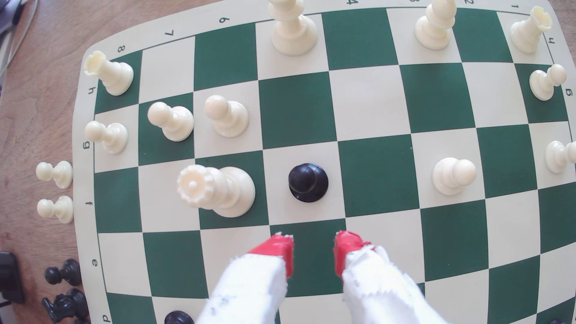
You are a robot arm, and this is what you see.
<question>Camera distance of pixel 500,249? (Unit: cm)</question>
<answer>~16.5cm</answer>
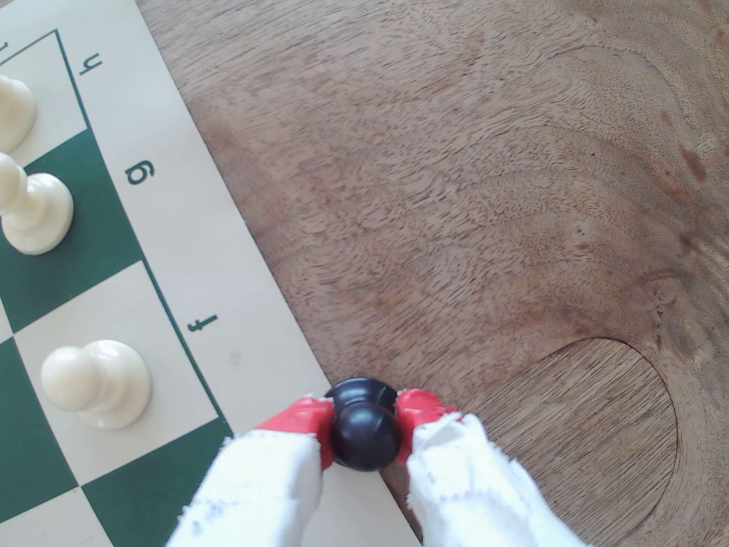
<question>Camera distance of pixel 206,393? (Unit: cm)</question>
<answer>~12.4cm</answer>
